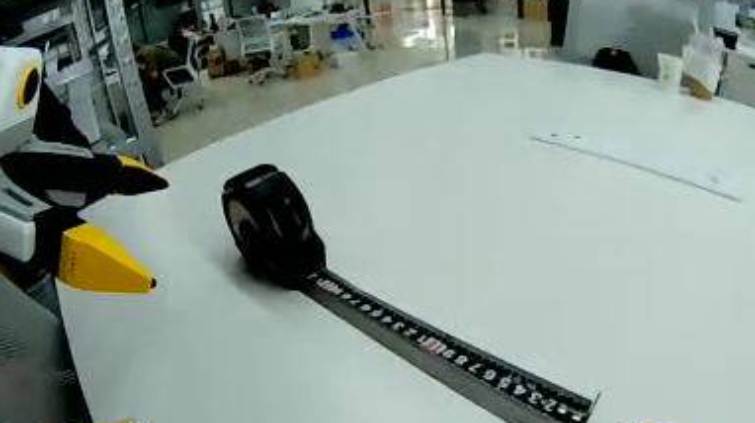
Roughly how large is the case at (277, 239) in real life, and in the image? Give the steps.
Real size ≈ 9.5 cm
Endpoints: (248, 171), (297, 285)
Size in the image = √((297 − 248)² + (285 − 171)²) = 124 px
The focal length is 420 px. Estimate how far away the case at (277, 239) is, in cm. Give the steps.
Depth = focal length × real size / size in the image = 420 × 9.5 / 124 = 32.2 cm
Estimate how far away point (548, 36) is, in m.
4.79
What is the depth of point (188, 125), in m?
3.39
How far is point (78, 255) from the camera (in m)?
0.15
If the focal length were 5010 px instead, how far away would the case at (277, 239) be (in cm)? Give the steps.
Depth = focal length × real size / size in the image = 5010 × 9.5 / 124 = 383.8 cm
